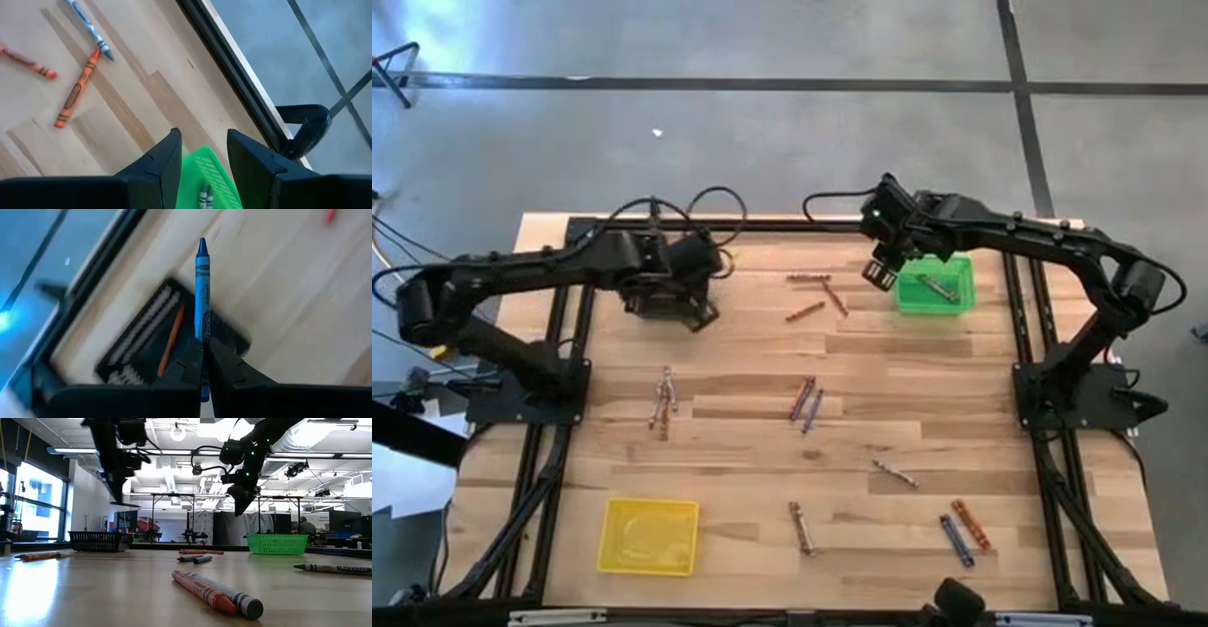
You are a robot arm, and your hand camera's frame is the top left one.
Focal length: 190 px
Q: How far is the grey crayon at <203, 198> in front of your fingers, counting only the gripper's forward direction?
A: 0.076 metres.
